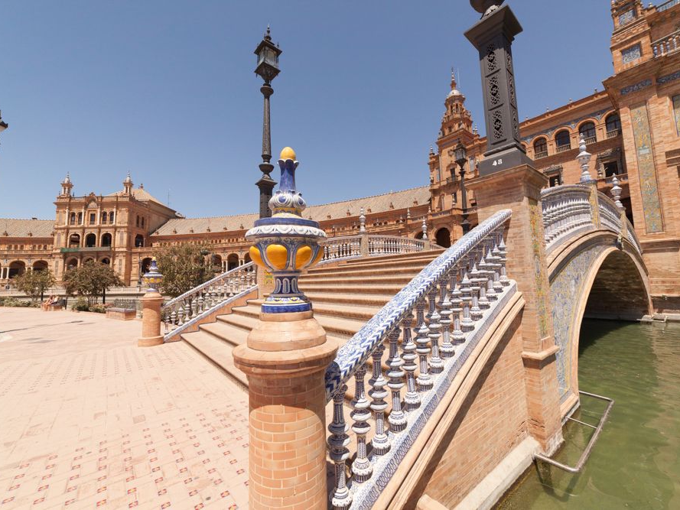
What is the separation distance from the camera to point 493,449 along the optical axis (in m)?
3.45

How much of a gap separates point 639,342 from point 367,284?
34.8 feet

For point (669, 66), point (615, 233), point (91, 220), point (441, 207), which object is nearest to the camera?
point (615, 233)

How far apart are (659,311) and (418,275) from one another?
18.9 meters

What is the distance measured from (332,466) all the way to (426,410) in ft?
3.18

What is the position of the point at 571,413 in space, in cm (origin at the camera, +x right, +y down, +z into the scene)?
(409, 279, 507)

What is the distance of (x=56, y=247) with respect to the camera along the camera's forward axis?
2302 inches

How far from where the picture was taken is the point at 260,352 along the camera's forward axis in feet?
5.88

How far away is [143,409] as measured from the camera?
4.34 metres

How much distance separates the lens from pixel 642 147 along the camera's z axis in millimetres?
15216

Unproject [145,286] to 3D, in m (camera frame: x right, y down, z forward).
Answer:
(-31.23, 5.04, 48.71)

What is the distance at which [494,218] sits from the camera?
393 cm

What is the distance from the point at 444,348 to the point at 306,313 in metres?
1.74

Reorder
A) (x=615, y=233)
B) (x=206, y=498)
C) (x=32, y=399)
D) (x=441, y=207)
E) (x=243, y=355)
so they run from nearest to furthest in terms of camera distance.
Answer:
(x=243, y=355) < (x=206, y=498) < (x=32, y=399) < (x=615, y=233) < (x=441, y=207)

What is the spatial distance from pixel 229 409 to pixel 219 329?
424cm

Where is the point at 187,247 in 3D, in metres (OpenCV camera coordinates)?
(-11.20, -0.57, 22.11)

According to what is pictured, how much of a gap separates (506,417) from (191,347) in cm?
730

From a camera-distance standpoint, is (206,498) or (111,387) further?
(111,387)

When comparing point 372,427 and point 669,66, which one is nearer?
point 372,427

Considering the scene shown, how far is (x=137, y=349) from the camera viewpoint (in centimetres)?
801

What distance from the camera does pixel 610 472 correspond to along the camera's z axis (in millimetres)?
3764

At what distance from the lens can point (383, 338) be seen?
7.94 feet

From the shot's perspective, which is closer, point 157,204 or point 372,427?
point 372,427
